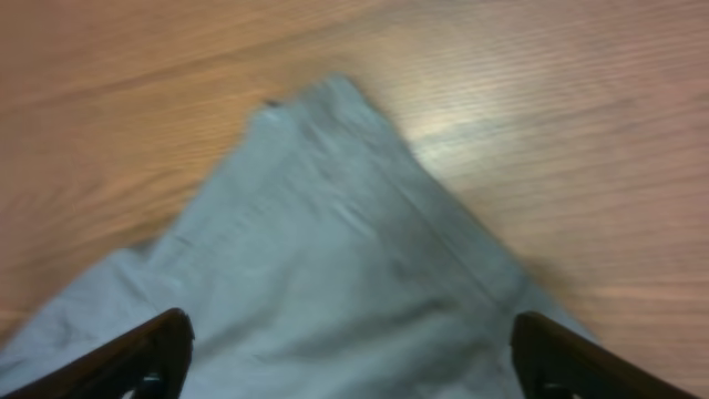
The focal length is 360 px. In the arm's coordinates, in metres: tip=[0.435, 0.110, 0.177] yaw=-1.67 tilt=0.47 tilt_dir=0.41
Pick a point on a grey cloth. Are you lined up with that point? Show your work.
Grey cloth: pixel (350, 292)
Spot straight below the gripper: (411, 239)
Error right in the image ≈ -0.048 m
Error up in the image ≈ -0.044 m
Image right, in the arm's axes = (cos(yaw), sin(yaw)) = (cos(-1.67), sin(-1.67)) = (-0.099, -0.995)
Image up, in the arm's axes = (-sin(yaw), cos(yaw)) = (0.995, -0.099)
Move = error right × image right + error up × image up = -0.048 × (-0.099, -0.995) + (-0.044) × (0.995, -0.099) = (-0.039, 0.052) m
New position = tip + move = (0.435, 0.110) + (-0.039, 0.052) = (0.396, 0.162) m
Distance to move = √((-0.039)² + 0.052²) = 0.065 m
Lined up (within 0.02 m)? 0.065 ≥ 0.02, so no
